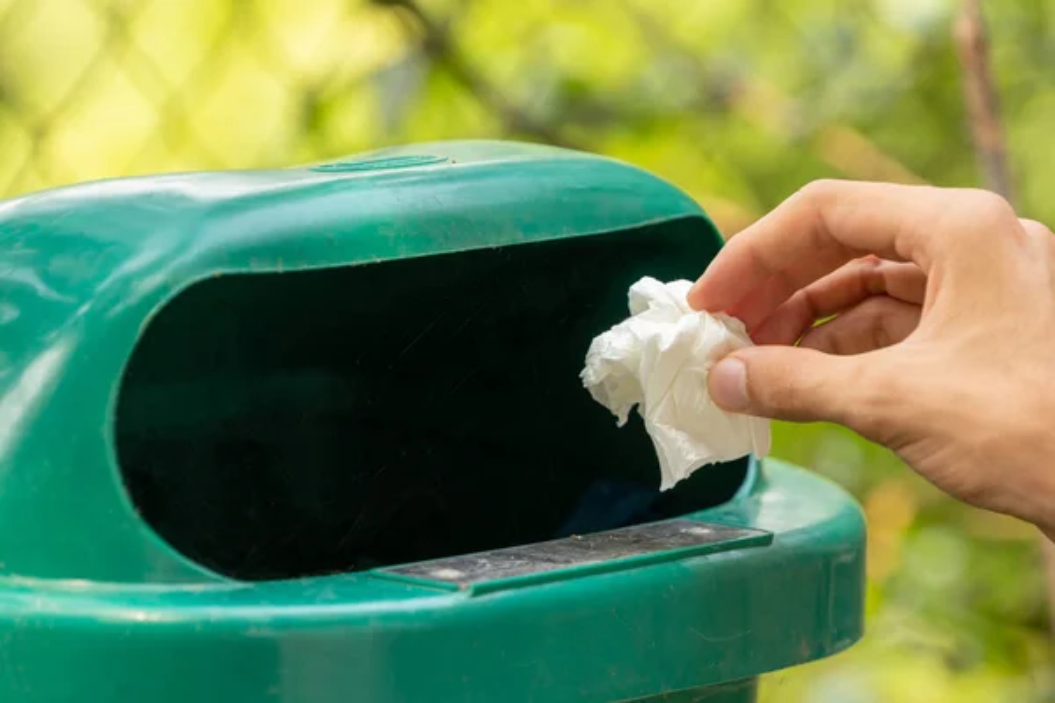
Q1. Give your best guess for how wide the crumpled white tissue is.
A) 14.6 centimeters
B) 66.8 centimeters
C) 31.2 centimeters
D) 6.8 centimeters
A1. D) 6.8 centimeters

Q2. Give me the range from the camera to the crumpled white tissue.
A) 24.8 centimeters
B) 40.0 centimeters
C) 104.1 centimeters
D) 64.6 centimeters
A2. C) 104.1 centimeters

